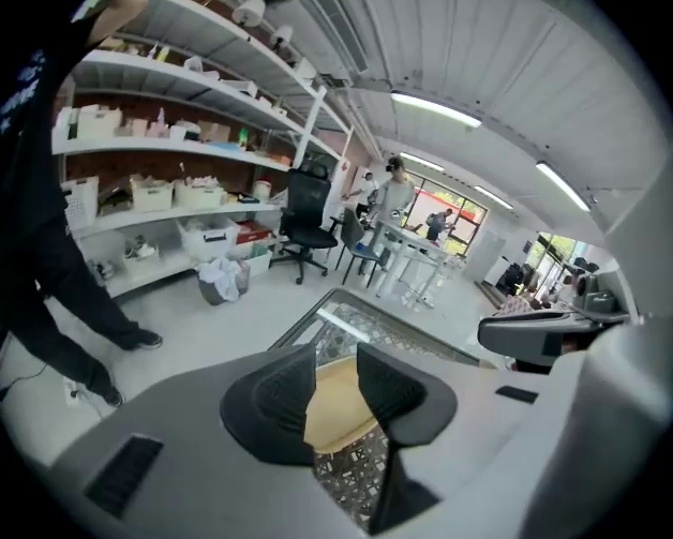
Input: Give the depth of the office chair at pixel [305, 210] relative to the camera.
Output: 1.67 m, roughly.
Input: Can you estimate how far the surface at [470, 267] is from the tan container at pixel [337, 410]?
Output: Approximately 6.51 m.
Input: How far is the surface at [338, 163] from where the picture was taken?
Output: Maybe 2.30 m.
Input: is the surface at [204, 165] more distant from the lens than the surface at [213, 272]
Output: yes
